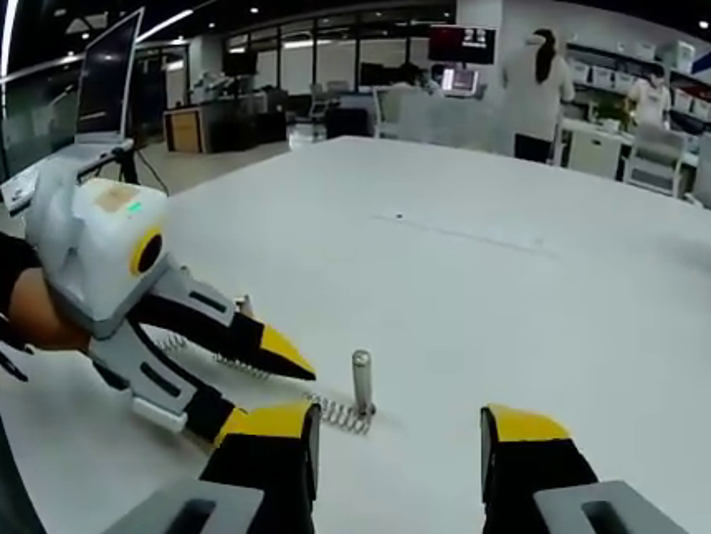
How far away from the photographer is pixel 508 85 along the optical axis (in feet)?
6.702

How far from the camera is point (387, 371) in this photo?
272mm

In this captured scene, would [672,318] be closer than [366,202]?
Yes

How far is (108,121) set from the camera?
0.491m

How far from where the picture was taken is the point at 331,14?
5.017m

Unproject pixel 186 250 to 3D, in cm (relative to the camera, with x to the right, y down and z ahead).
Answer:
(-24.5, -2.2, 46.4)

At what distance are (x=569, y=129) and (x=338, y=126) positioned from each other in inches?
119.59

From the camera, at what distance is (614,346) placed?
0.878 feet

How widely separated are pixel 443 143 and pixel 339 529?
1293 mm

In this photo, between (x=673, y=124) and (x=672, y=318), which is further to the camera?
(x=673, y=124)

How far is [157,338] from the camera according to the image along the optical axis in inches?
11.98

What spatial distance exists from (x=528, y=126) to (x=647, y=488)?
2.426m

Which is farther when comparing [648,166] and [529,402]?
[648,166]

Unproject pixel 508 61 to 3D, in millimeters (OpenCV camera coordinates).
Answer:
(1036, -1441, 1975)

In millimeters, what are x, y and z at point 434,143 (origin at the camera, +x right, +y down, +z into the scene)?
(292, -472, 1247)

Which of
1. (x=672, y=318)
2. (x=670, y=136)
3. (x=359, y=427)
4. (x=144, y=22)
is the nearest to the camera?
(x=359, y=427)

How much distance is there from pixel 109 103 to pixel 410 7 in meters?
5.870

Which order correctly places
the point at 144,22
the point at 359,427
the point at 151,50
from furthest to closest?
the point at 151,50 > the point at 144,22 > the point at 359,427

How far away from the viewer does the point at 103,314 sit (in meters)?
0.138

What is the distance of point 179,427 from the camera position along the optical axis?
15.6 cm

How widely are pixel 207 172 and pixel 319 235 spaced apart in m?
3.684

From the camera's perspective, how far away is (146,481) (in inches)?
6.91

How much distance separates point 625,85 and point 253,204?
5.337 metres
